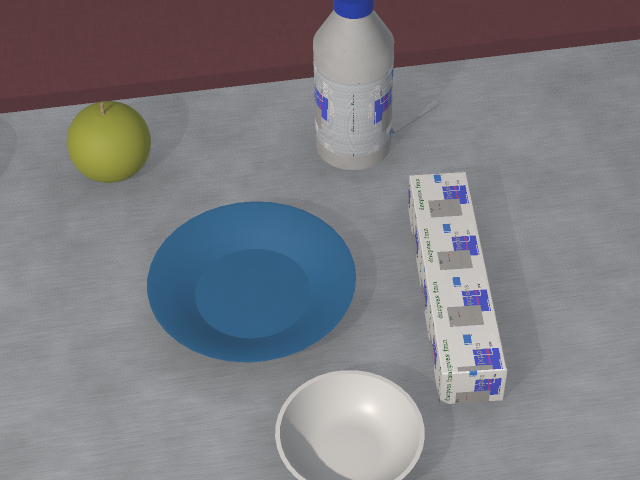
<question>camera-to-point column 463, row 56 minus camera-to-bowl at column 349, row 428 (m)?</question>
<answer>1.532 m</answer>
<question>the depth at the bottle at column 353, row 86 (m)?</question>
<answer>0.929 m</answer>
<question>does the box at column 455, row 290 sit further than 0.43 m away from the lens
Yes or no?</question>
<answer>yes</answer>
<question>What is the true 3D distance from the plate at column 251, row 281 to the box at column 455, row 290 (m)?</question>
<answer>0.152 m</answer>
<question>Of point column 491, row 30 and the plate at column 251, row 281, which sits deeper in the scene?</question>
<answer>point column 491, row 30</answer>
